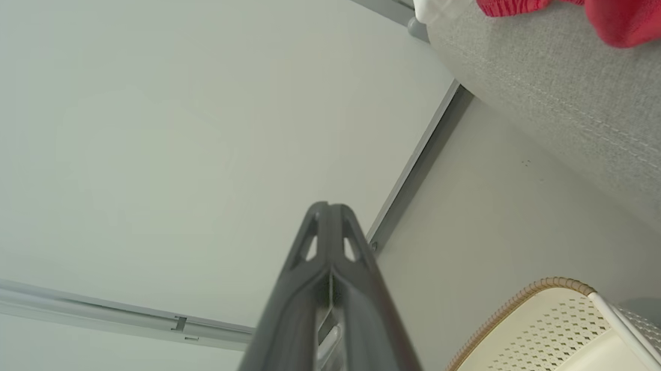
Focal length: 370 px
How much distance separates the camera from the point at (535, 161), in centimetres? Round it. Maybe 67 centimetres.
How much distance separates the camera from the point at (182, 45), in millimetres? Depth: 735 millimetres.
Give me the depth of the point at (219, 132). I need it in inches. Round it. 33 inches or so.
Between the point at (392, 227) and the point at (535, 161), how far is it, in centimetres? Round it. Just about 47 centimetres.
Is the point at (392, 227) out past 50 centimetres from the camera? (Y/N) Y.
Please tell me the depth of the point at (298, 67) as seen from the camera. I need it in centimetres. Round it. Maybe 79 centimetres.
